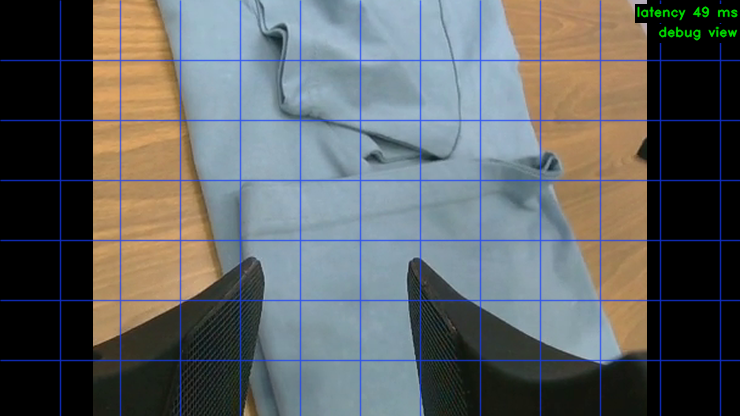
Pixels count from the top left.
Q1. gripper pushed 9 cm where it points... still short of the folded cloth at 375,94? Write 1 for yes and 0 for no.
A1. 1

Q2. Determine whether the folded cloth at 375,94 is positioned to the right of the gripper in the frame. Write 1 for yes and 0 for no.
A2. 1

